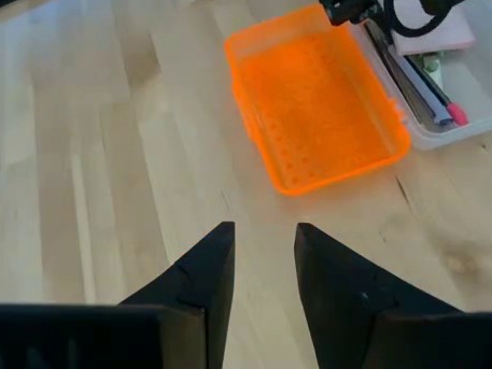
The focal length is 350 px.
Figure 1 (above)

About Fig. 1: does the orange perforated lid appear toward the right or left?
Right.
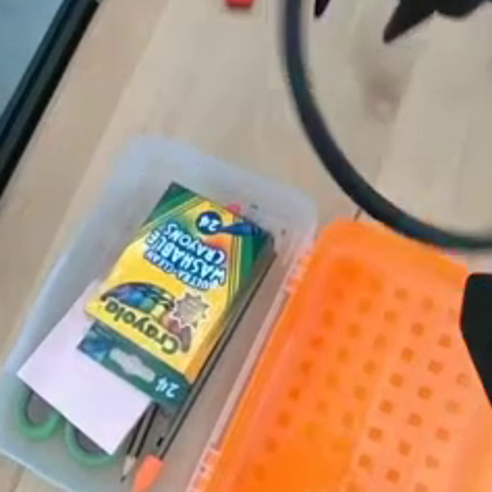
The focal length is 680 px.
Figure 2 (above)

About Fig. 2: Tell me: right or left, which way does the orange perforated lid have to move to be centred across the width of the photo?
Left.
